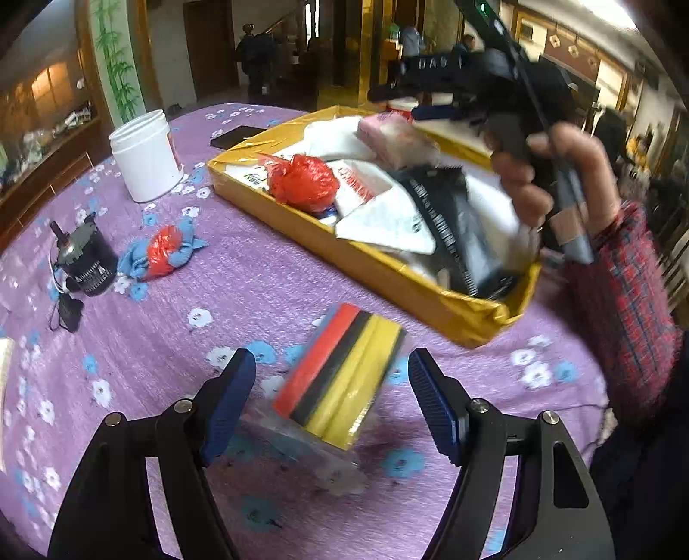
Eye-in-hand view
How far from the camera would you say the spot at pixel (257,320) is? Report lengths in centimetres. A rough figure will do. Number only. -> 18
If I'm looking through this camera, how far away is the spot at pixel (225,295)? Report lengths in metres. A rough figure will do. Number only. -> 0.20
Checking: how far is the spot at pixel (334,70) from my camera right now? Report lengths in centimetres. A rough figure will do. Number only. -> 167
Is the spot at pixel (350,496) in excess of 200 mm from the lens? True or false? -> False.
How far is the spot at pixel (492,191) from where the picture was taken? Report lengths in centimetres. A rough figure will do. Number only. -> 28
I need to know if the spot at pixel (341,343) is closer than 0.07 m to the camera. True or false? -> False.
